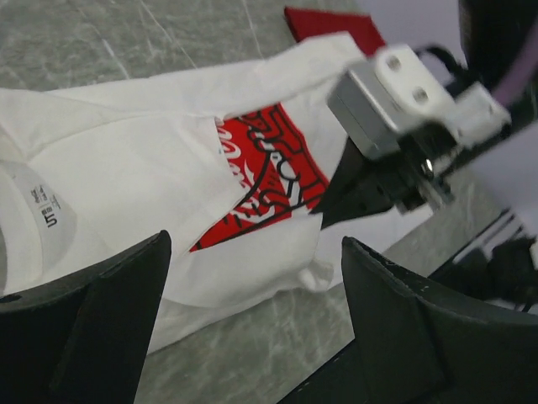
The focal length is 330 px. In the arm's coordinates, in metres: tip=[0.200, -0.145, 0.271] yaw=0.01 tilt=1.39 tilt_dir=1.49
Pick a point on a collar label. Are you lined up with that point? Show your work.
Collar label: at (46, 211)
Going straight down, the gripper lands at: (180, 304)
Error right in the image: about -0.137 m
Error up in the image: about 0.099 m
Image right, in the arm's axes = (cos(yaw), sin(yaw)) = (cos(0.01), sin(0.01)) = (1.000, 0.010)
Image up, in the arm's axes = (-sin(yaw), cos(yaw)) = (-0.010, 1.000)
Move = error right * image right + error up * image up = -0.137 * (1.000, 0.010) + 0.099 * (-0.010, 1.000) = (-0.138, 0.098) m
Goal = tip + move = (0.200, -0.145) + (-0.138, 0.098) = (0.062, -0.047) m
Distance to move = sqrt((-0.138)^2 + 0.098^2) = 0.169 m
Lined up (within 0.02 m)? 0.169 >= 0.02, so no
